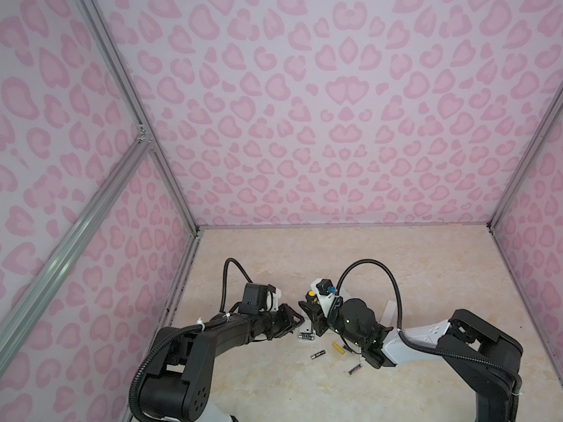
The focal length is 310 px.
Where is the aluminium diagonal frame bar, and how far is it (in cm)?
(9, 331), 52.5 cm
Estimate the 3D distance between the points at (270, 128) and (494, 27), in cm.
64.2
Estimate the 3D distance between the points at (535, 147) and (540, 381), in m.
0.703
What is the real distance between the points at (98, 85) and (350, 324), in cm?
83.7
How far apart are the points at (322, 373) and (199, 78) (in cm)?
87.4
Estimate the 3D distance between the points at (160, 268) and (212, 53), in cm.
66.7
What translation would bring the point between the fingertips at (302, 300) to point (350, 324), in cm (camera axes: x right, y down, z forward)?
12.0, 3.0, -16.0
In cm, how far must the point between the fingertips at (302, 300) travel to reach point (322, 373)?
21.3
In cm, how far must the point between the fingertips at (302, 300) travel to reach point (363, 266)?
21.7
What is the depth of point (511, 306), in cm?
101.3
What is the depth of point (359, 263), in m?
0.734
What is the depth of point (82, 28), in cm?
71.5
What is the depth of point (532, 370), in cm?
87.7
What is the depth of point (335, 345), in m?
0.917
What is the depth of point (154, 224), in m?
1.019
